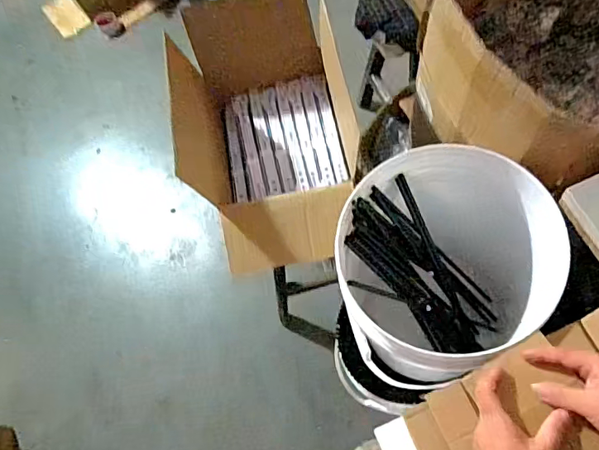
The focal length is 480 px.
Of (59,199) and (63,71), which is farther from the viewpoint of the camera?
(63,71)

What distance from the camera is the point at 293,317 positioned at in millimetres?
1365

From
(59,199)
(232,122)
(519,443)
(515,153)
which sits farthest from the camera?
(59,199)

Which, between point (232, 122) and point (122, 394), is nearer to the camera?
point (232, 122)

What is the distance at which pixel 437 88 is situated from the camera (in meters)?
0.760

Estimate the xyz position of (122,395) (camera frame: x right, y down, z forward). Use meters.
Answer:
(-0.504, 0.498, 1.409)

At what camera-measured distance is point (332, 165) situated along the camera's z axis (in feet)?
3.077

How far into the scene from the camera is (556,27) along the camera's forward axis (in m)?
0.889

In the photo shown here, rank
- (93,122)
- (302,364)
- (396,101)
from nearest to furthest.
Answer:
(396,101) < (302,364) < (93,122)

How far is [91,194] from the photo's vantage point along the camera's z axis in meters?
1.696

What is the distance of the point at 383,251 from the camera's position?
2.319ft

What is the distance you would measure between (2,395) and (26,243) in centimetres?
46.7

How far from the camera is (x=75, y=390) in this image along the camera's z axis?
1441 millimetres

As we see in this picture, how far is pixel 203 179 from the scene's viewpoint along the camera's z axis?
809 mm

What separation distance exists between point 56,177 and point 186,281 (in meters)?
0.641

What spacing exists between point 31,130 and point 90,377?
1009mm

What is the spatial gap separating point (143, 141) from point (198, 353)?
2.711 feet

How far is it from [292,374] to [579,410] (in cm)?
101.3

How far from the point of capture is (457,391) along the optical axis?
53.1cm

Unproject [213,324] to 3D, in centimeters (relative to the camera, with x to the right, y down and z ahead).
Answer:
(-25.6, 30.7, 146.5)

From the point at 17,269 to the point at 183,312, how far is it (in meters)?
0.539

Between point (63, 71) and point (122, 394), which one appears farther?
point (63, 71)

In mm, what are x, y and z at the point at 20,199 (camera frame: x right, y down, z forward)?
(-920, -76, 1716)
